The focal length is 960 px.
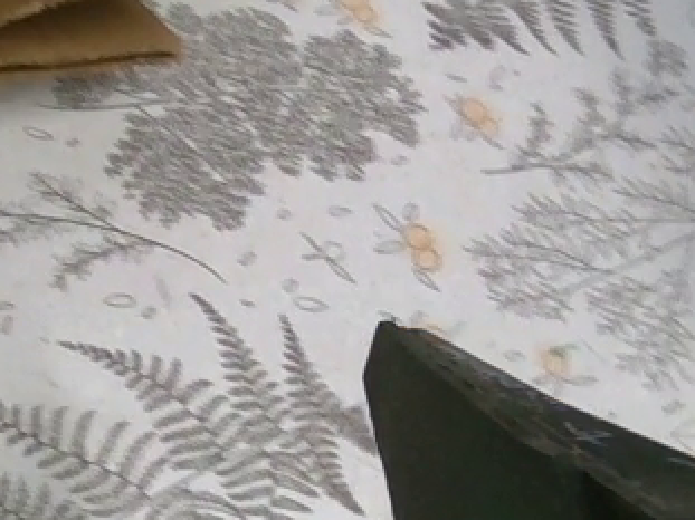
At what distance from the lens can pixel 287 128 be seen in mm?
324

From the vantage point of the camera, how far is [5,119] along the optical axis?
11.05 inches

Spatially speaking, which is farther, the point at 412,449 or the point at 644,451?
the point at 412,449

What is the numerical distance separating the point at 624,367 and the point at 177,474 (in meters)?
0.16

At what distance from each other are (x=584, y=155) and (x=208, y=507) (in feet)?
0.64

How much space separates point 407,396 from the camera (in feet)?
0.44

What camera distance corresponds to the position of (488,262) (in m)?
0.34

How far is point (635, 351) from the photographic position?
0.35 metres

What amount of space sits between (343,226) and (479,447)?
210mm

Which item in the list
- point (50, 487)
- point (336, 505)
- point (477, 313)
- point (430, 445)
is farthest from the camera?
point (477, 313)

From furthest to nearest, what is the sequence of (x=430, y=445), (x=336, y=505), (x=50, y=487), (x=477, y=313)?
(x=477, y=313), (x=336, y=505), (x=50, y=487), (x=430, y=445)

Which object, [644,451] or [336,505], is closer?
[644,451]

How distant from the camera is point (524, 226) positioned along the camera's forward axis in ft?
1.15

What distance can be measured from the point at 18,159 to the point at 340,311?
10.9 cm

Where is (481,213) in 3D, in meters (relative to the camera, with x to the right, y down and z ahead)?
(0.043, -0.016, 0.344)

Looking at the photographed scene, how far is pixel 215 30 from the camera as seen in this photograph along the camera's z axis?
0.33 meters

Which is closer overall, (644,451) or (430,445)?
(644,451)

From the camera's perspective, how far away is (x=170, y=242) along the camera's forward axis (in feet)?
0.95

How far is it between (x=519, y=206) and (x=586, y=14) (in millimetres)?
103

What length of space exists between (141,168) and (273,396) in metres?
0.08

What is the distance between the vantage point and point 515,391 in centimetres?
12.0

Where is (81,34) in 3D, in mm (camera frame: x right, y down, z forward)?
(-75, -64, 264)

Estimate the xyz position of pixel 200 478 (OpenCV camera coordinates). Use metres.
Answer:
(-0.041, 0.060, 0.264)
